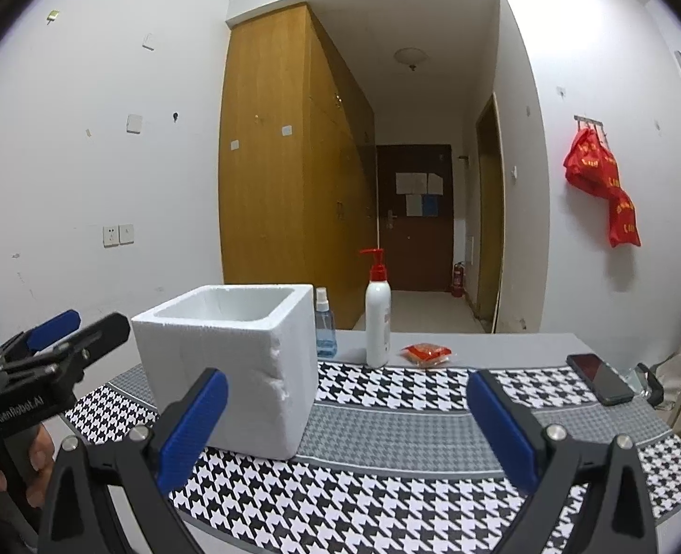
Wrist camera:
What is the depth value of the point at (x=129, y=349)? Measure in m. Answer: 1.038m.
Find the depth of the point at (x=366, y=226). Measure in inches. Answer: 126.5in.
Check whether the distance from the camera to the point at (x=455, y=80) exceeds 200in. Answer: No.
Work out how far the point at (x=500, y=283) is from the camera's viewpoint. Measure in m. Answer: 1.966m.
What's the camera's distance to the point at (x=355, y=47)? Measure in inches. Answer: 76.6in.
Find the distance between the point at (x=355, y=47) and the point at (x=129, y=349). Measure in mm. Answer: 2738mm.
